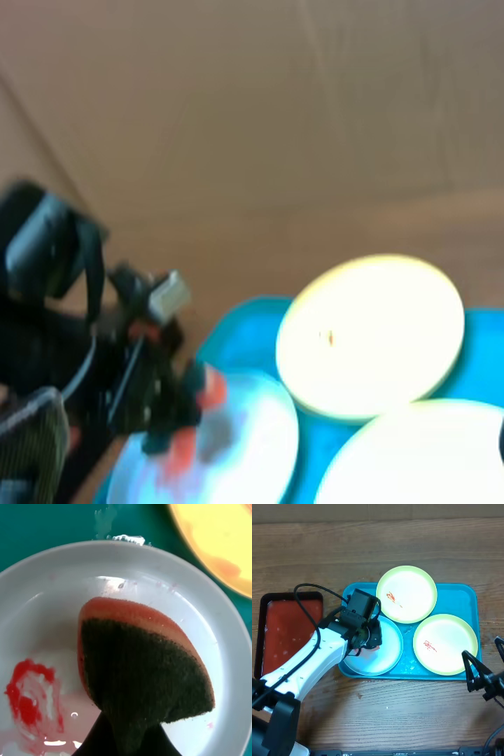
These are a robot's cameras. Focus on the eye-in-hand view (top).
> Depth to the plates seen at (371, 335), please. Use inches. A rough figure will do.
Close to 18 in.
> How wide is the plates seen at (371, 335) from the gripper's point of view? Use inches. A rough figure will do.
I'd estimate 7 in.
